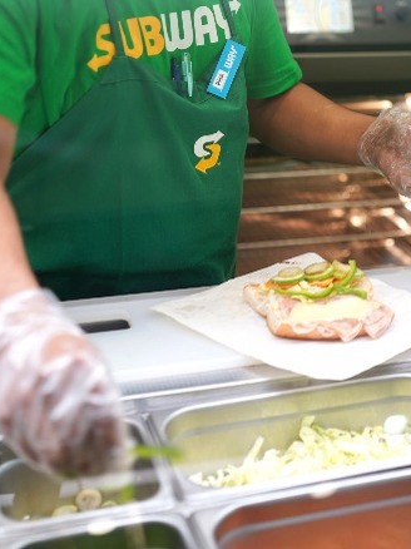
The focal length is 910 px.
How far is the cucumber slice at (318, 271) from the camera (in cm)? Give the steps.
Endpoints: (303, 274), (333, 268)
Actual span ≈ 5.4 cm
Span in pixels = √((333 - 303)² + (274 - 268)²) = 31 px
Distance from the camera = focal length · actual span / span in pixels = 910 · 5.4 / 31 = 158.5 cm
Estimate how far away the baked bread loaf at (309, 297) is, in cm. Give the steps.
Endpoints: (247, 304), (386, 304)
Actual span ≈ 23.5 cm
Span in pixels = 386 - 247 = 139 px
Distance from the camera = focal length · actual span / span in pixels = 910 · 23.5 / 139 = 153.8 cm
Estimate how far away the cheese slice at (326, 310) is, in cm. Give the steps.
Endpoints: (290, 310), (373, 307)
Actual span ≈ 13.9 cm
Span in pixels = √((373 - 290)² + (310 - 307)²) = 83 px
Distance from the camera = focal length · actual span / span in pixels = 910 · 13.9 / 83 = 152.4 cm
